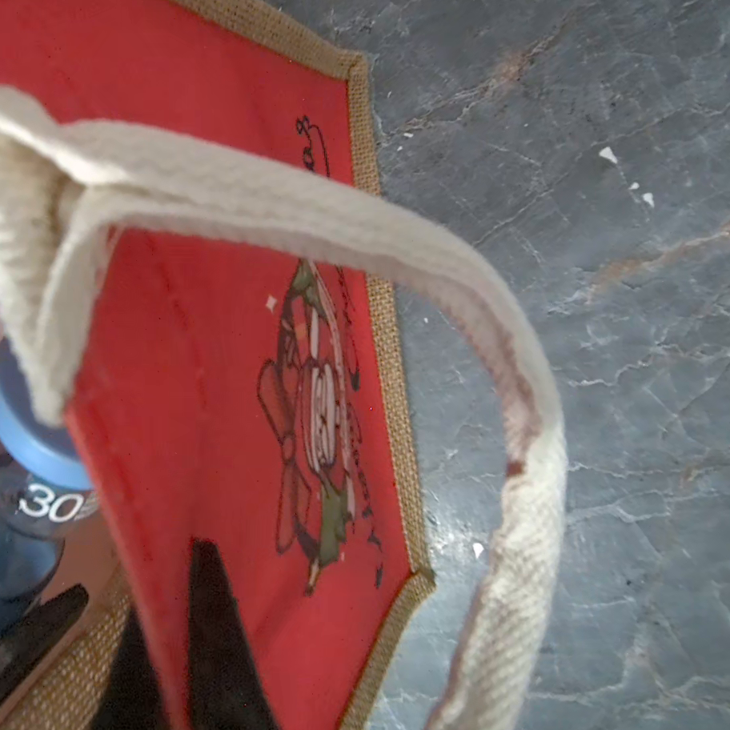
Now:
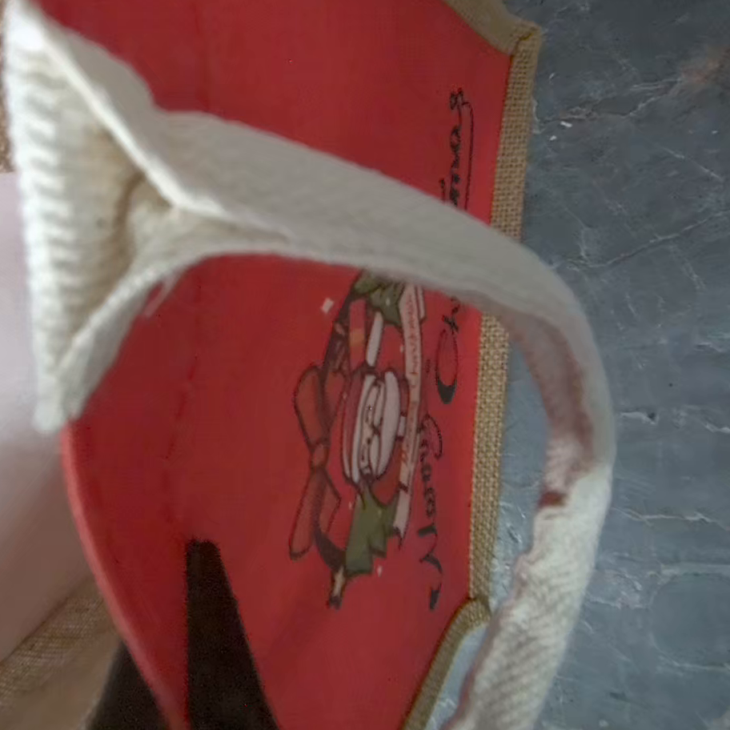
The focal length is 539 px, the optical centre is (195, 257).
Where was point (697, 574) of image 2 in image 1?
[587, 519]
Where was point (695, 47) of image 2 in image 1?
[498, 55]
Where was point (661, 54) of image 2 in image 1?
[473, 64]
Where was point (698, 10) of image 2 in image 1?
[494, 23]
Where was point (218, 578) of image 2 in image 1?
on the gripper
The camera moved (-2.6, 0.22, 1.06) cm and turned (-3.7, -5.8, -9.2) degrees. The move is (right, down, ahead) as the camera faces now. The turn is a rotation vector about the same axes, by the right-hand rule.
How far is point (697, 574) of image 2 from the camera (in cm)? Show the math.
In image 1: (587, 519)
Lens distortion: small, but non-square pixels can throw off triangulation
Depth by eye ≈ 23.2 cm
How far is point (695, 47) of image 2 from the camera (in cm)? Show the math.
In image 1: (498, 55)
Lens distortion: small, but non-square pixels can throw off triangulation
Depth by eye ≈ 22.9 cm
